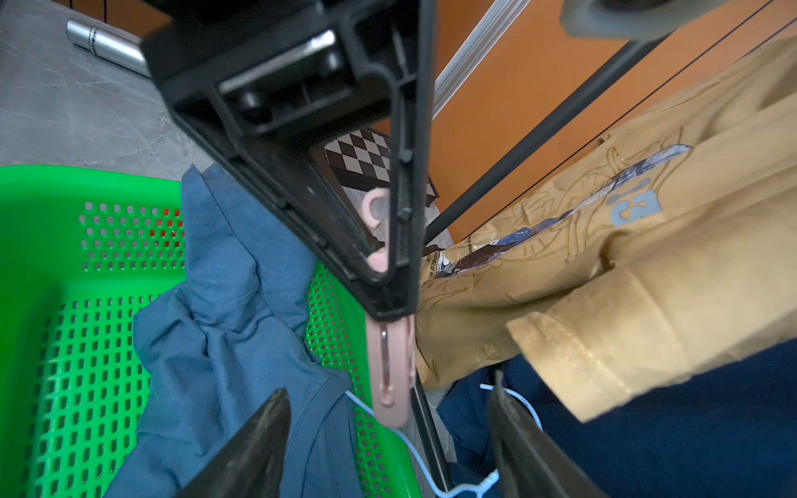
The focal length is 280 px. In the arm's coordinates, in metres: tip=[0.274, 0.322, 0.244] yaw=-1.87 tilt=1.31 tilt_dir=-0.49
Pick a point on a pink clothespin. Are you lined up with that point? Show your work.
Pink clothespin: at (388, 336)
Spot straight below the gripper: (392, 402)
Offset right in the picture ~ -0.011 m
Offset up in the picture ~ 0.013 m
Picture right, in the arm's axes = (cos(yaw), sin(yaw)) = (cos(-1.87), sin(-1.87)) = (-0.295, -0.956)
Picture up, in the arm's axes = (-sin(yaw), cos(yaw)) = (0.956, -0.295)
Move = offset right * picture right + offset up * picture up = -0.011 * (-0.295, -0.956) + 0.013 * (0.956, -0.295) = (0.016, 0.007) m
New position = tip + move = (0.274, 0.322) + (0.016, 0.007) = (0.290, 0.329) m
Distance to move = sqrt(0.016**2 + 0.007**2) = 0.017 m
Lined up (within 0.02 m)? 0.017 < 0.02, so yes
